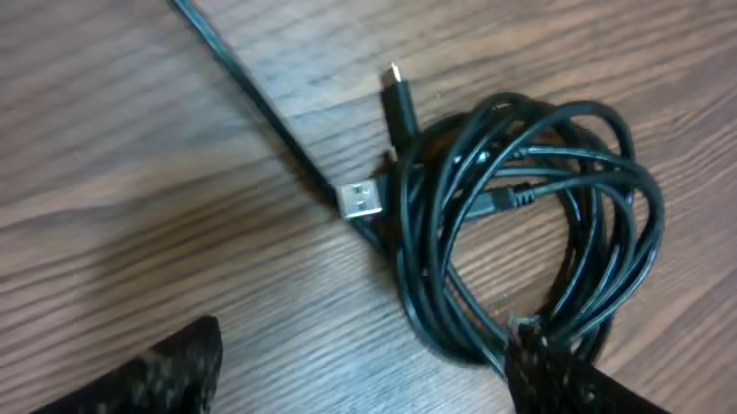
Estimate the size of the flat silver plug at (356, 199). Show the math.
Real size ≈ 1.4 cm
Edge pixels: (338, 204), (378, 195)
Size in pixels = √((378 - 338)² + (204 - 195)²) = 41 px
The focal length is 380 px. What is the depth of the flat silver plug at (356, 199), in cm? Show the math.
Distance = focal length × real size / size in pixels = 380 × 1.4 / 41 = 13.0 cm
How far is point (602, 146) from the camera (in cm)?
16.0
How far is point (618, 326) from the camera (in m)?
0.19
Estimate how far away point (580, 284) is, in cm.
16.9
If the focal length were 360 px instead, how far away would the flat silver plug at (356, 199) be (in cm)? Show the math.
Distance = focal length × real size / size in pixels = 360 × 1.4 / 41 = 12.3 cm
